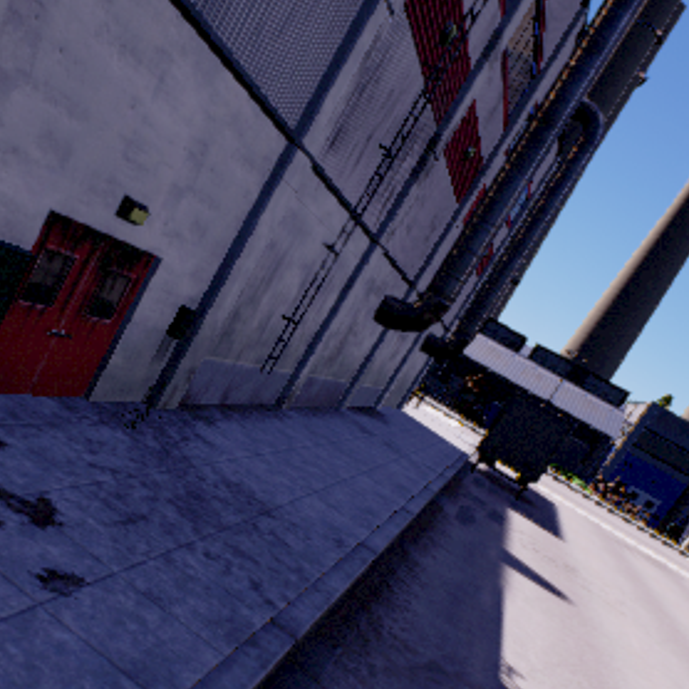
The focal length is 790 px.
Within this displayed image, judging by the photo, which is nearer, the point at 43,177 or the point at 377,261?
the point at 43,177

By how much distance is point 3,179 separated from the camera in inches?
298

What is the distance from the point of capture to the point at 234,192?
490 inches

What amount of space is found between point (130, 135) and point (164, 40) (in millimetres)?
1046

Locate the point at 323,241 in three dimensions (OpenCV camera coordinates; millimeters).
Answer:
(-611, -2114, 17694)

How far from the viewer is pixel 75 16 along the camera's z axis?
7.47 m

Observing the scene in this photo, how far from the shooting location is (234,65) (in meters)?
10.0

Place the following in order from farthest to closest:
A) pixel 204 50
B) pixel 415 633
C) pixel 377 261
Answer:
pixel 377 261 → pixel 415 633 → pixel 204 50

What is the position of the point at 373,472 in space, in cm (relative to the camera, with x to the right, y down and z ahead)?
(58, 325, 1996)

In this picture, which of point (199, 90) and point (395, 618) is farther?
point (395, 618)

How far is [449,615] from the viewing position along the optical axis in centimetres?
1269

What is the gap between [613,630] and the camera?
1952 cm

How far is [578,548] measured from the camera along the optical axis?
1247 inches

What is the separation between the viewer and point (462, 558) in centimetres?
1749

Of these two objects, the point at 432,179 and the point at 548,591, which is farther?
the point at 432,179

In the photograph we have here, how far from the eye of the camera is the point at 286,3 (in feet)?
36.2

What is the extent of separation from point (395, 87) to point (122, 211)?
8.53 m

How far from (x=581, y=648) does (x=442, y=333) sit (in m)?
29.2

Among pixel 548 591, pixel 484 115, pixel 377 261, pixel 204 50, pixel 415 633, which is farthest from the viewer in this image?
pixel 484 115

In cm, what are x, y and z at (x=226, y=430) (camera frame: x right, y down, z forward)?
(-233, 168, 1501)

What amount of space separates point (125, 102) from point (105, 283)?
263 cm

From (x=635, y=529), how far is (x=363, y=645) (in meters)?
62.9

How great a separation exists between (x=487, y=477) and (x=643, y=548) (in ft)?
56.7
